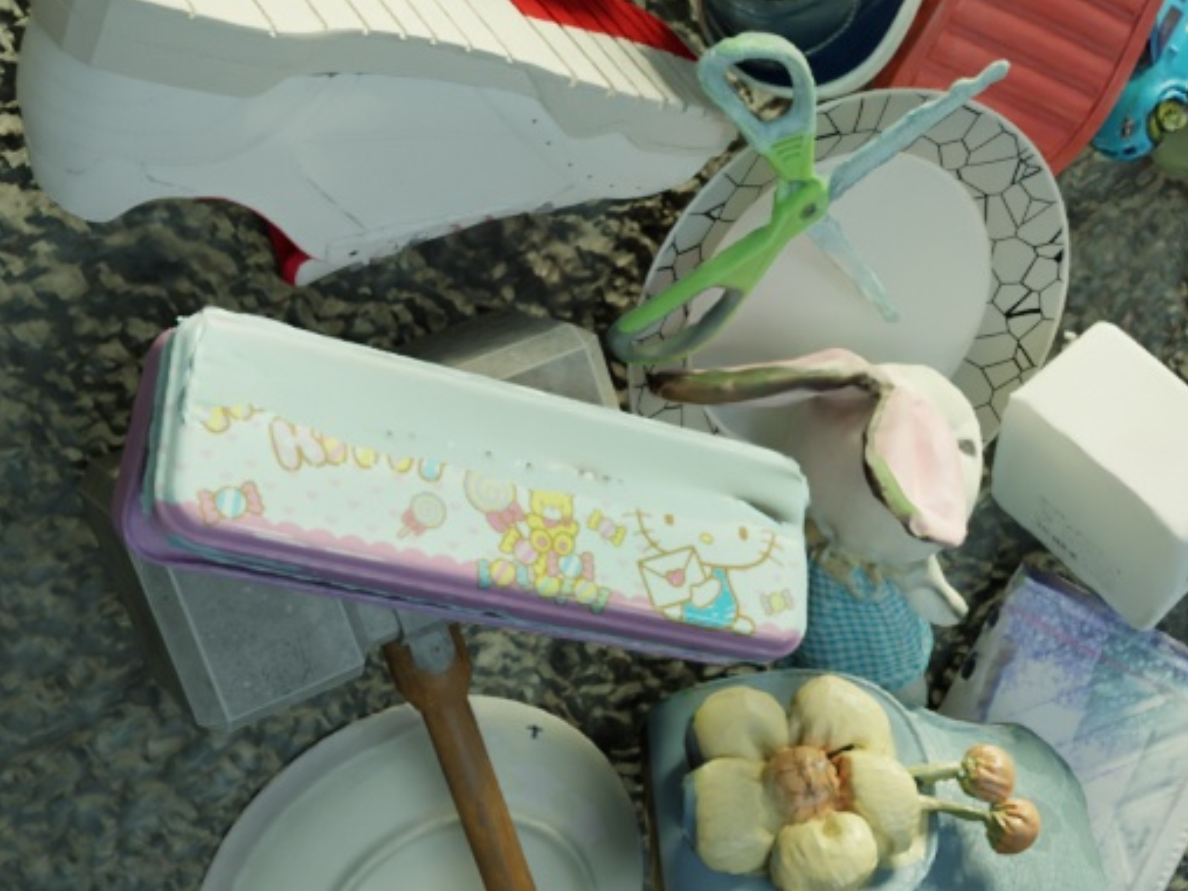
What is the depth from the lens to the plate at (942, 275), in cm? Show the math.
Edge pixels: (673, 222), (1057, 344)
Actual span parallel to the image plane ~ 15.4 cm
Apparent span = sqrt((1057 - 673)**2 + (344 - 222)**2) = 403 px
Focal length ~ 2150 px
Distance = focal length * actual span / apparent span = 2150 * 15.4 / 403 = 82.2 cm
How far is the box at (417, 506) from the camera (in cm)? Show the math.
Edge pixels: (130, 427), (808, 563)
Actual span parallel to the image plane ~ 21.3 cm
Apparent span = sqrt((808 - 130)**2 + (563 - 427)**2) = 692 px
Distance = focal length * actual span / apparent span = 2150 * 21.3 / 692 = 66.2 cm
